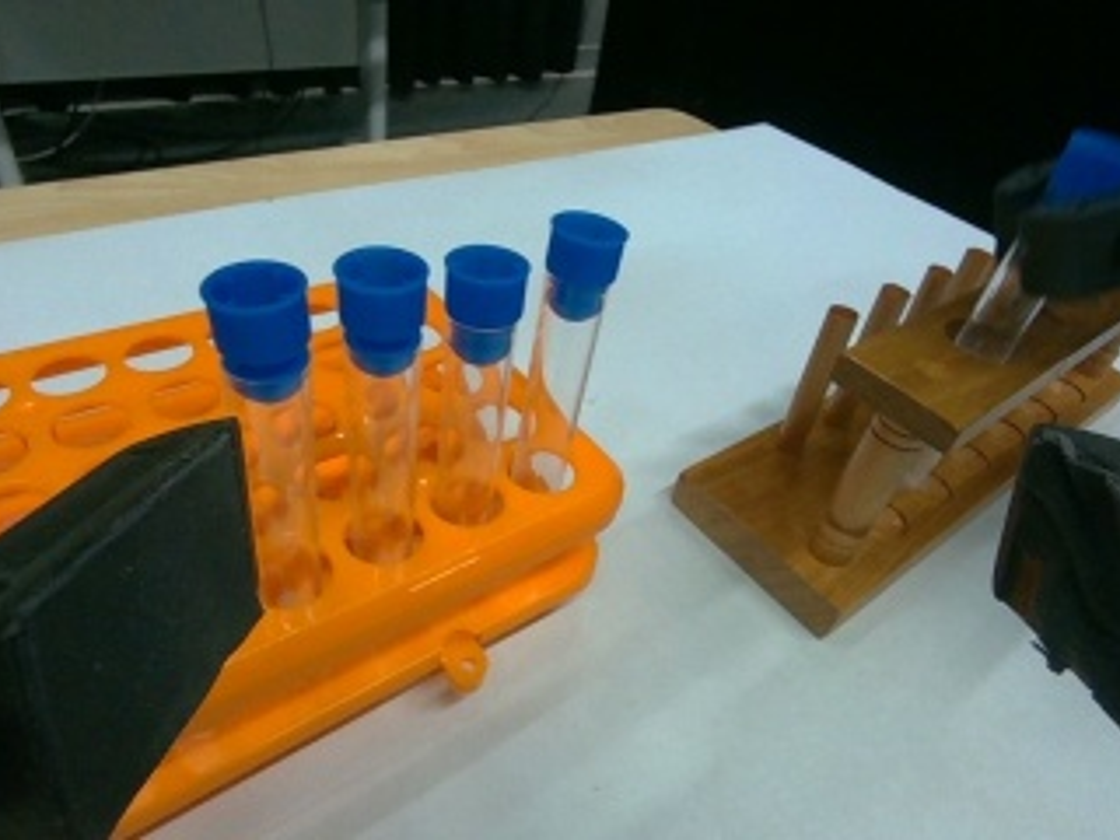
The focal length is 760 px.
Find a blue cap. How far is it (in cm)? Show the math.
Position in the image: (257, 288)
Edges: (251, 260), (263, 400)
Span in pixels = √((263 - 251)² + (400 - 260)²) = 141 px
Physical span ≈ 2.3 cm
Depth = focal length · physical span / span in pixels = 760 · 2.3 / 141 = 12.4 cm
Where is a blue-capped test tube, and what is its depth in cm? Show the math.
Position in the image: (379, 271)
Edges: (348, 404), (418, 404)
Span in pixels = 418 - 348 = 70 px
Physical span ≈ 1.3 cm
Depth = focal length · physical span / span in pixels = 760 · 1.3 / 70 = 14.1 cm
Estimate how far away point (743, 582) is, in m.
0.243
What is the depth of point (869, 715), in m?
0.213
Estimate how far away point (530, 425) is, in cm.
18.5
